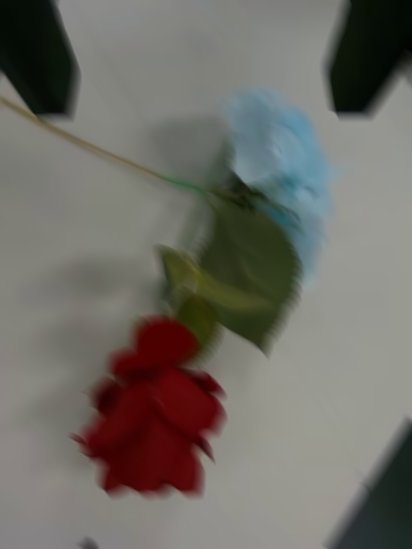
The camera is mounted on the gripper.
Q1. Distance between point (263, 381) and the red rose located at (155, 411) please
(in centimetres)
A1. 12.8

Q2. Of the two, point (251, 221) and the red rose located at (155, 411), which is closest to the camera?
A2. red rose located at (155, 411)

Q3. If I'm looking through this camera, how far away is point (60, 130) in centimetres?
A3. 25.7

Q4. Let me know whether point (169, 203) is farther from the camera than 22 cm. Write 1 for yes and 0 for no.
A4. 1

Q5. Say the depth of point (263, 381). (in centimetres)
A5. 27.9

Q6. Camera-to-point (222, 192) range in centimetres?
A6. 29.2

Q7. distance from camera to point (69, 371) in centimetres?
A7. 21.8

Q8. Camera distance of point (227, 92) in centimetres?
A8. 34.7

